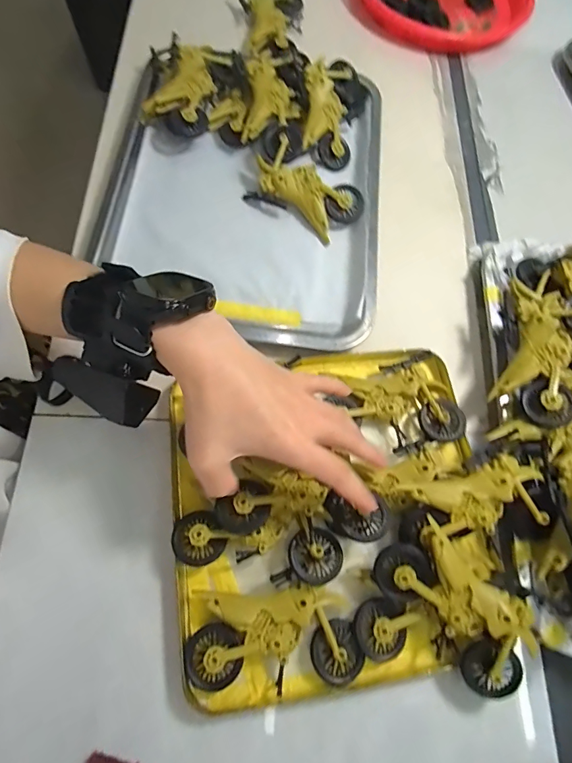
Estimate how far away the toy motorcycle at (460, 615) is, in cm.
28.2
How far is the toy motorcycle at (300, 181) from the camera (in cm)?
40.7
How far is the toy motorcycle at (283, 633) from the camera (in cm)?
28.3
